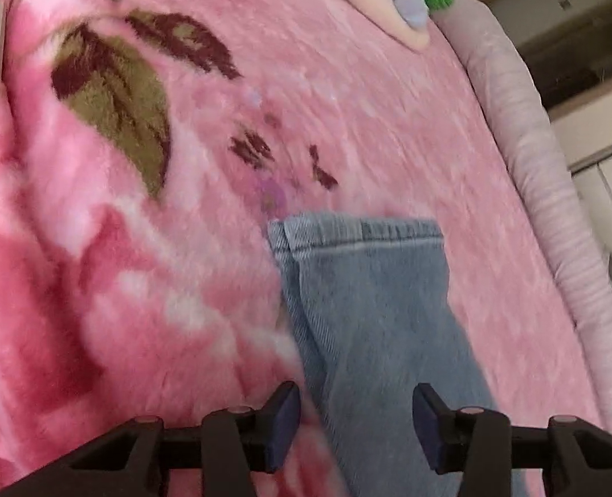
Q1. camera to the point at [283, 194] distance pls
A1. About 199 mm

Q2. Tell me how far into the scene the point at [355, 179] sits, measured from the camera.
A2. About 268 mm

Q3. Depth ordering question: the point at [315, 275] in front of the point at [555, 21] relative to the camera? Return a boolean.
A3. True

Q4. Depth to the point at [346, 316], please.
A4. About 184 mm

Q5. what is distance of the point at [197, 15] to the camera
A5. About 198 mm

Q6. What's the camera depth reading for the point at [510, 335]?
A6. About 405 mm

